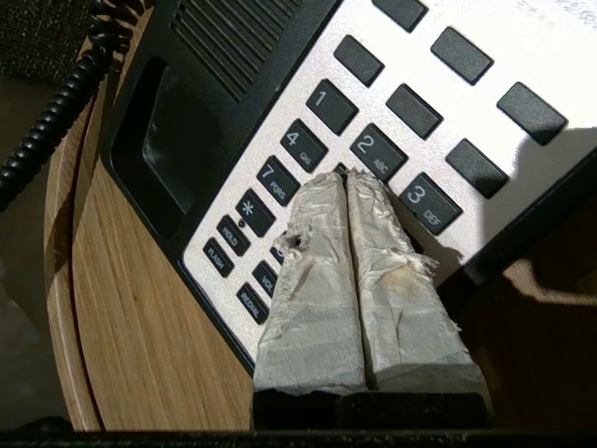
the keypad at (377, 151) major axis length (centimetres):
1.4
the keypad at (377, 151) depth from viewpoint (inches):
4.7
